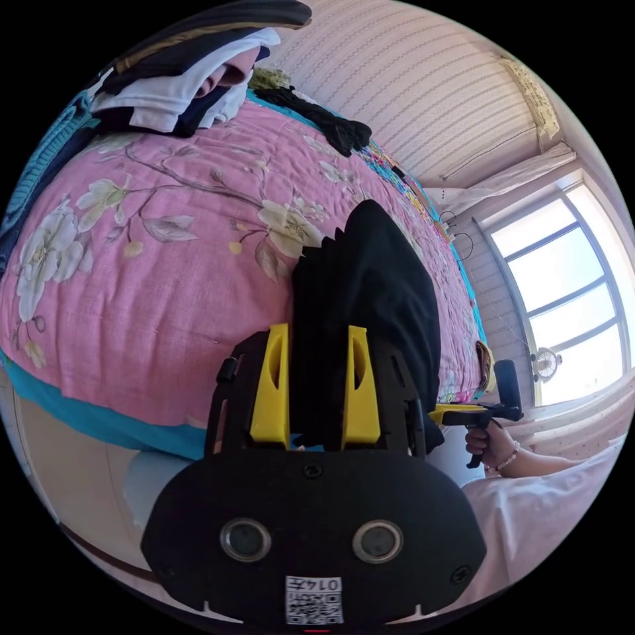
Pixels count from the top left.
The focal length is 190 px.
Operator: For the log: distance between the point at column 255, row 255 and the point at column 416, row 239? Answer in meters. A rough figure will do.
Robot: Close to 0.65 m.
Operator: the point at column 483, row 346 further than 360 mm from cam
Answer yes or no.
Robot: yes
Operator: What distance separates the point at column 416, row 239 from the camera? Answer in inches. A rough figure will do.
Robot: About 24 in.
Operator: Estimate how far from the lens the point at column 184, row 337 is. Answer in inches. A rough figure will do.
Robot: Looks like 5 in.
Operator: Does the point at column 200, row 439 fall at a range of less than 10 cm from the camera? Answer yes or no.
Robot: no
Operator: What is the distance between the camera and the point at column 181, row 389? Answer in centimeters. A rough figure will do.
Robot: It's 13 cm away.
